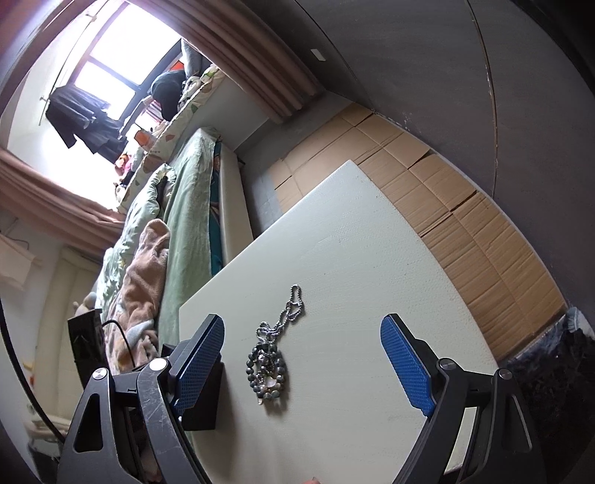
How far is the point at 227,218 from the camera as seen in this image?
873 millimetres

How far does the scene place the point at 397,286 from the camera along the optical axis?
0.194 m

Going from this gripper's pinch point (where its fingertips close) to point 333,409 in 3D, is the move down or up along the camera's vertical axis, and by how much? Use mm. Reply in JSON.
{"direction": "down", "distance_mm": 109}

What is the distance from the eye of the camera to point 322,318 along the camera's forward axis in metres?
0.232

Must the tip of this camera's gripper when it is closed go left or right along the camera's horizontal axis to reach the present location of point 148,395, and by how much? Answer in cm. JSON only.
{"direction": "left", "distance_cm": 5.0}

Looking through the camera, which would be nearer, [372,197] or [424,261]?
[424,261]

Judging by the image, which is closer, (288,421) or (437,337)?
(437,337)

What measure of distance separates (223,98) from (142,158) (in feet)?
3.820

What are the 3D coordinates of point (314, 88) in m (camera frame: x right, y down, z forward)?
(0.092, -1.175, 1.296)

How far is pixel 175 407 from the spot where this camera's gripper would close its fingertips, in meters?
0.086

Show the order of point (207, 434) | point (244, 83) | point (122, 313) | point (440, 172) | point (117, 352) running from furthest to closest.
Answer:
point (244, 83) > point (440, 172) > point (122, 313) > point (117, 352) > point (207, 434)

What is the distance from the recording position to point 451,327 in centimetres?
14.8

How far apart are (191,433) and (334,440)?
289mm

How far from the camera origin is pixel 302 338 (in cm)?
23.8

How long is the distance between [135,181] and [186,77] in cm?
98.8

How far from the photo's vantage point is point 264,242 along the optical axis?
341 millimetres

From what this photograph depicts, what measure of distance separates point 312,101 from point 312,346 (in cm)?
170.8

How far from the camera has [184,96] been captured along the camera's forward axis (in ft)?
4.157

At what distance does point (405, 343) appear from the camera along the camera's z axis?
0.084 meters

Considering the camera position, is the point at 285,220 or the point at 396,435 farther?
the point at 285,220

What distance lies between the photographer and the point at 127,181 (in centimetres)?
173.0

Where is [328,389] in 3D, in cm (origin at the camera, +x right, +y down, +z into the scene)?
(2.7, 12.9, 19.4)

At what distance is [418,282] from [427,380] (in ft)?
0.434

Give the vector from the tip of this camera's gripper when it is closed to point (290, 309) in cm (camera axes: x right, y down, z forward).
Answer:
(-1.3, 2.5, 13.4)

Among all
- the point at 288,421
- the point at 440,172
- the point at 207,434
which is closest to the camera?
the point at 288,421

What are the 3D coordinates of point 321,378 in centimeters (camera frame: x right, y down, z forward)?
(2.0, 12.1, 20.5)

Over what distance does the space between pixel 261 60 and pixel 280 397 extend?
1609 millimetres
